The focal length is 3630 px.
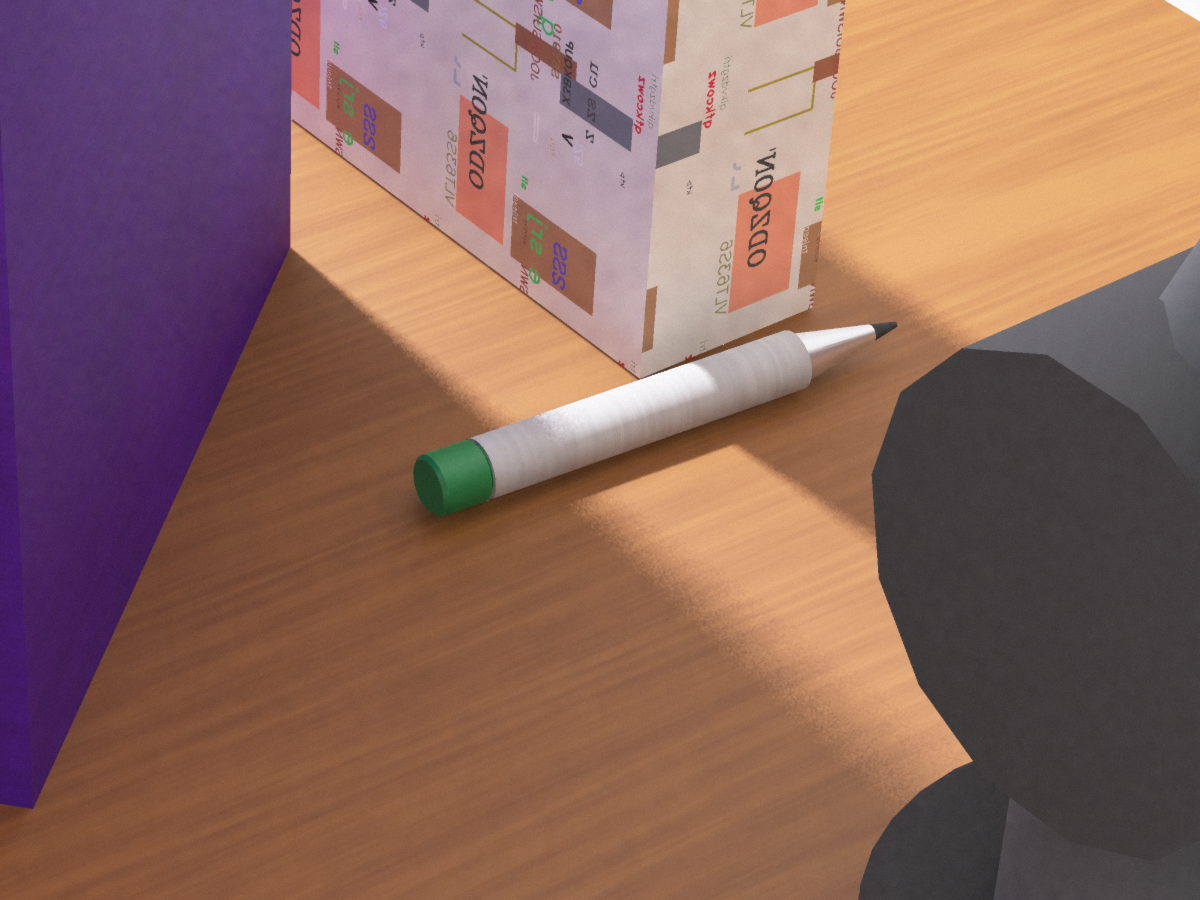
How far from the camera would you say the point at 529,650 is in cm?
83.3

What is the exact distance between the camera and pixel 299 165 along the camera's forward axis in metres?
0.999

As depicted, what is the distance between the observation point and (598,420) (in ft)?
2.899

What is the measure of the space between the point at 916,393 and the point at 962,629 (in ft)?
0.148

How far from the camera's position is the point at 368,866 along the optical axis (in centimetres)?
77.0

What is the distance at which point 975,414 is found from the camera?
631 mm

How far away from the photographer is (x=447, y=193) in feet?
3.169

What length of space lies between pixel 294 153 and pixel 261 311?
7.9cm

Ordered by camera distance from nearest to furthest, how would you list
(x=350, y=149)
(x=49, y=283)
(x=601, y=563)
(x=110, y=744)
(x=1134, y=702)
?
(x=1134, y=702) → (x=49, y=283) → (x=110, y=744) → (x=601, y=563) → (x=350, y=149)

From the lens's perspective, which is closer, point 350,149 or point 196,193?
point 196,193

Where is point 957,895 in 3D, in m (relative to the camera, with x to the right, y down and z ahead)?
(0.071, 0.089, 0.721)

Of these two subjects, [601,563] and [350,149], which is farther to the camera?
[350,149]

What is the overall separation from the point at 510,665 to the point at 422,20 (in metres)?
0.202

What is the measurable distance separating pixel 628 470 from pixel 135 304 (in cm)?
14.5

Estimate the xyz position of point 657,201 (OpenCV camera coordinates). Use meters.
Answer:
(0.014, -0.061, 0.893)

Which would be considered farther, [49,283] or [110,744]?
[110,744]

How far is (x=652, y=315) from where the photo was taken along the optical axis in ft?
2.997

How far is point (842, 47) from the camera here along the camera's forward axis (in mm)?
1070

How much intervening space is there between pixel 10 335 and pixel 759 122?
0.839 ft

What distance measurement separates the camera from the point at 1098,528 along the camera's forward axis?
0.615 metres

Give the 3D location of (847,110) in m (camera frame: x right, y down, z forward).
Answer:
(0.071, -0.097, 1.040)

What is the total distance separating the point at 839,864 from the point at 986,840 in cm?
5.2

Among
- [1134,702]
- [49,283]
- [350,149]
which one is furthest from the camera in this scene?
[350,149]
